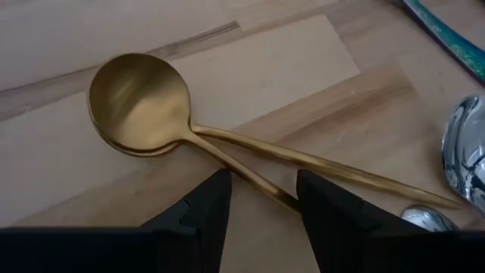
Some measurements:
Operator: How far must the end effector move forward until its tips are level with the gold spoon at 139,91? In cm, please.
Robot: 0.5 centimetres.
Operator: Gripper-frame vertical error to the silver spoon at 464,137? In cm, please.
Robot: 1.4 centimetres up.
Operator: State the lateral offset of the iridescent purple teal-handled spoon at 467,53 with respect to the gripper tips. In cm, please.
Robot: 12.5 centimetres right.
